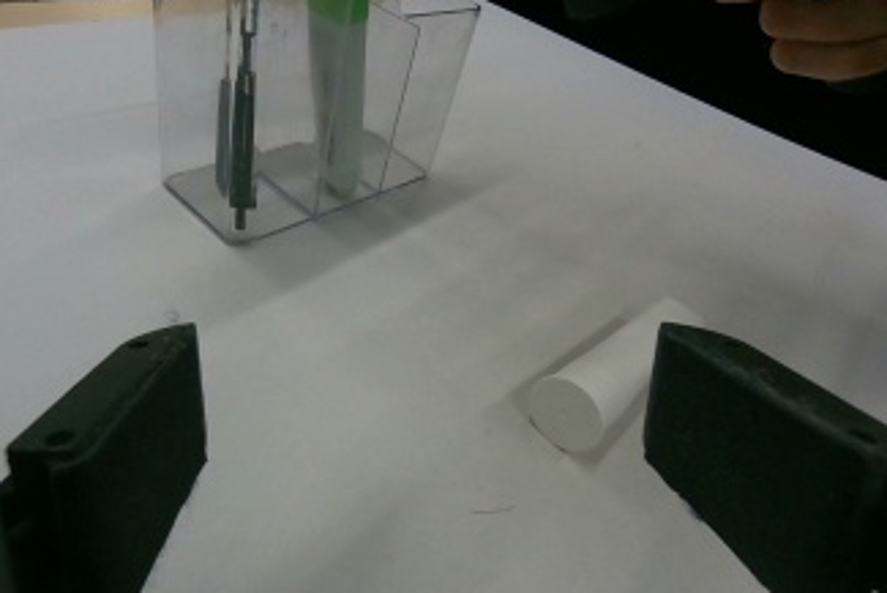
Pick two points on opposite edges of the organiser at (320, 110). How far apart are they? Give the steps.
Real size ≈ 13.1 cm
Edge pixels: (159, 114), (446, 114)
Apparent size = 446 − 159 = 287 px
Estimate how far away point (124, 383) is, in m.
0.075
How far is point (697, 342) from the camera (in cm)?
8.6
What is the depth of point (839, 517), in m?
0.065
